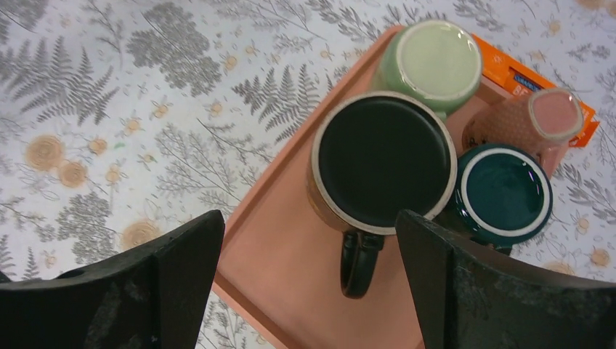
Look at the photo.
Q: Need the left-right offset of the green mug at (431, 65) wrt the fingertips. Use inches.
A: Probably 3.9 in to the right.
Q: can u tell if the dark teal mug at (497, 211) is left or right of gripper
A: The dark teal mug at (497, 211)? right.
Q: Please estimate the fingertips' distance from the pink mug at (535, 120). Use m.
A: Around 0.218 m to the pink mug at (535, 120).
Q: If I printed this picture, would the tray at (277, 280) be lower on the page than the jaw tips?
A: Yes.
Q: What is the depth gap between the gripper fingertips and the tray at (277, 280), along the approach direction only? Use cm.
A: Estimated 3.9 cm.
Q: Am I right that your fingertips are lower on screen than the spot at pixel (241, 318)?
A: No.
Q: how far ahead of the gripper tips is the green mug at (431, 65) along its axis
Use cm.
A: About 15.1 cm.
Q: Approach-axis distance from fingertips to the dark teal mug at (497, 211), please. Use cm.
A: 5.2 cm along the approach axis.
